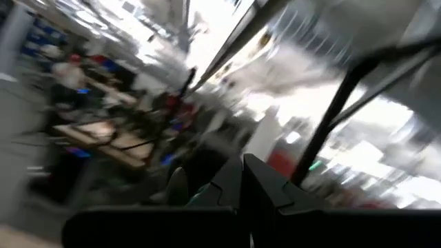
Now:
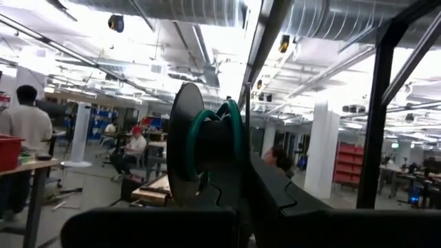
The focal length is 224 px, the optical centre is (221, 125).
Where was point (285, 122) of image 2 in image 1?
[236, 113]
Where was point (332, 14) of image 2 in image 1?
[314, 32]
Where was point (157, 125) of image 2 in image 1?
[110, 67]
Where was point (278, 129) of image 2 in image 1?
[227, 118]
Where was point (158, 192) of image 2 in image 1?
[88, 136]
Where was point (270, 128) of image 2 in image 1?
[221, 114]
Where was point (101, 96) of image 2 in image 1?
[52, 10]
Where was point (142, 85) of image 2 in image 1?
[107, 18]
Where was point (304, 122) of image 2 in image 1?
[252, 120]
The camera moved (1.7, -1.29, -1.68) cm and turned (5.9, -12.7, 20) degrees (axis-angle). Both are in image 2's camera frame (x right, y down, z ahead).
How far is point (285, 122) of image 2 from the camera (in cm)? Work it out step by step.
Match in image 1: (236, 113)
Lens distortion: small
With the camera's turn undone = (236, 113) rotated by (-5.9, 12.7, -20) degrees = (285, 122)
Shift in x = 285 - 285 = 0 px, too small to triangulate
Depth by eye ≈ 561.3 cm
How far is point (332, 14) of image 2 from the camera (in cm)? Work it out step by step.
Match in image 1: (314, 32)
Lens distortion: small
With the camera's turn undone = (314, 32) rotated by (-5.9, 12.7, -20) degrees = (334, 13)
Shift in x = 334 - 332 = 2 px, too small to triangulate
Depth by eye ≈ 238.8 cm
